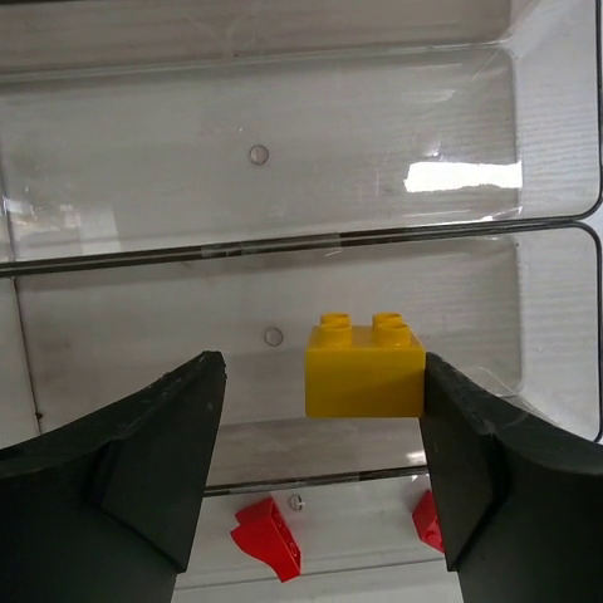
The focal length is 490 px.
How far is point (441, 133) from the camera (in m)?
0.210
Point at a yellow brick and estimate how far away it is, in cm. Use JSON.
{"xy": [363, 371], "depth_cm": 13.2}
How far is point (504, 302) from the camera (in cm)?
22.0
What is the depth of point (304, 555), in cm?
23.2
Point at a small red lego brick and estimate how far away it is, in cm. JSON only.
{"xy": [263, 537], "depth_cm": 21.1}
